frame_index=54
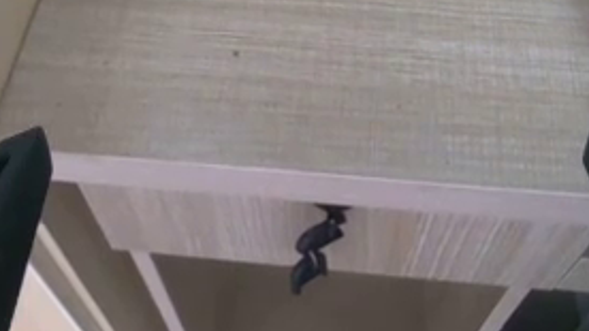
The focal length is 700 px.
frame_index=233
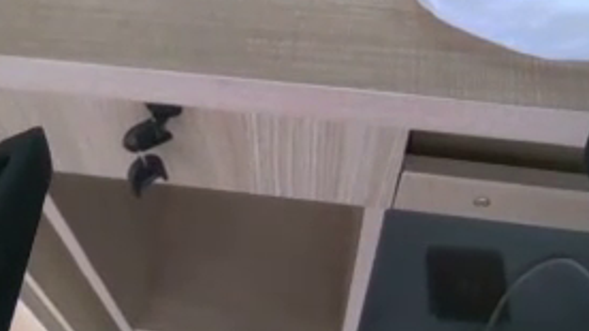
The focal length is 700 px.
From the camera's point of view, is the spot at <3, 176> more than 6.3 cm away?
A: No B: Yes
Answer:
B
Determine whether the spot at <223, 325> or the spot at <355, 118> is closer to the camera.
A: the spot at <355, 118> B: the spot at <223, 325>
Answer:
A
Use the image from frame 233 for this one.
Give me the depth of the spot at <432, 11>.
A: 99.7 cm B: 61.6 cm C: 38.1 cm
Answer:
C
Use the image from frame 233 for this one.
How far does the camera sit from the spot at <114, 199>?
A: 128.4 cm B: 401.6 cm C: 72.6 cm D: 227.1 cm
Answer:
C
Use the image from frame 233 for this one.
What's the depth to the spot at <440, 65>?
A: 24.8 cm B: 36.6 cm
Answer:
B
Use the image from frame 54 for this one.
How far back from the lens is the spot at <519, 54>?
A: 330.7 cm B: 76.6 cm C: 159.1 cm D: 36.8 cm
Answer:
D
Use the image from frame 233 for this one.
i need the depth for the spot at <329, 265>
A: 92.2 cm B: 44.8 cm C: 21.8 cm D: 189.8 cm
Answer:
A
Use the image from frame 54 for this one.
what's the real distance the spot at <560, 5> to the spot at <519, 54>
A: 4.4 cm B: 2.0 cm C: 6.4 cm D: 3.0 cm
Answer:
A
